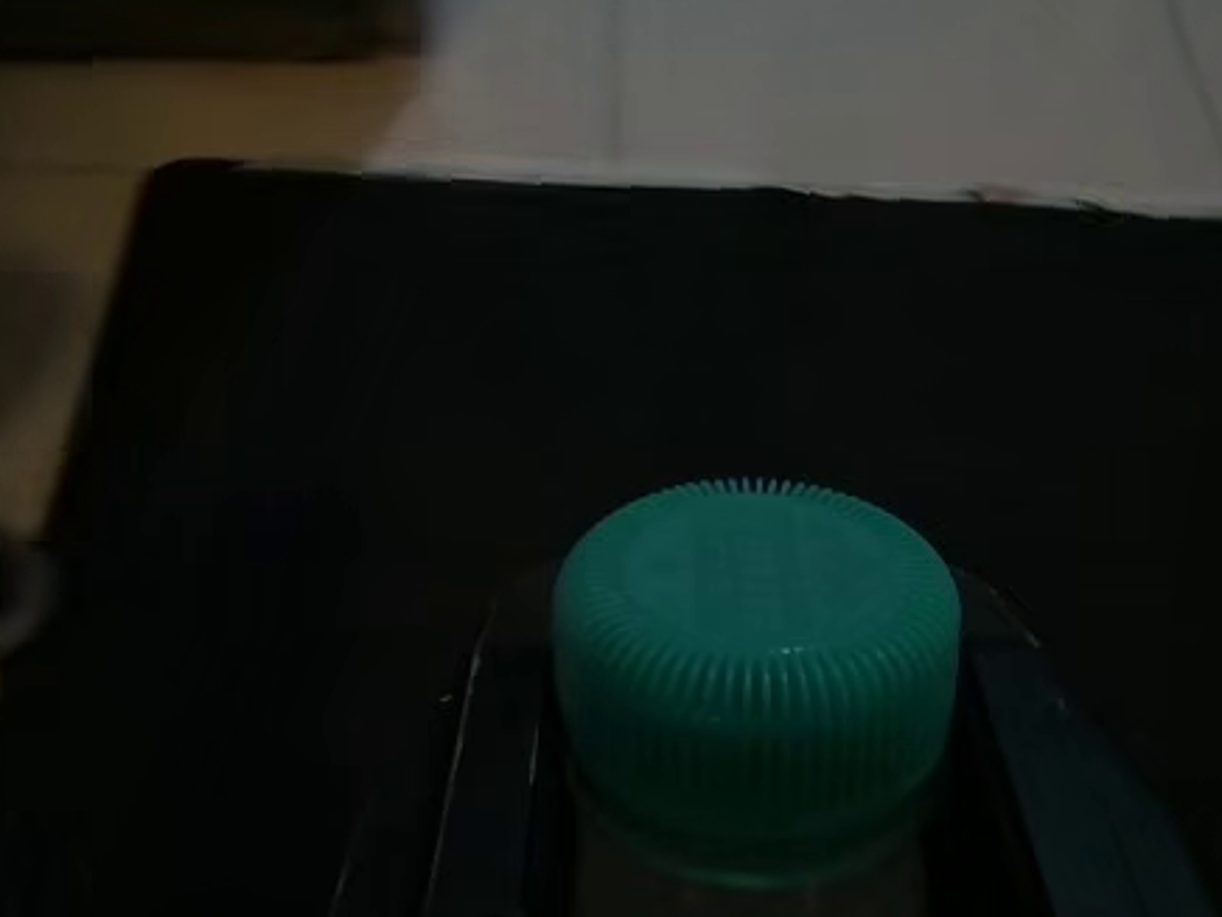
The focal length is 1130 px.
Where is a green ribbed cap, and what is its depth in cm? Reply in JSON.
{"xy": [758, 632], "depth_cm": 6.5}
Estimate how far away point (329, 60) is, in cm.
92.6
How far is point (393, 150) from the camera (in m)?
0.887
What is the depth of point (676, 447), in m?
0.711
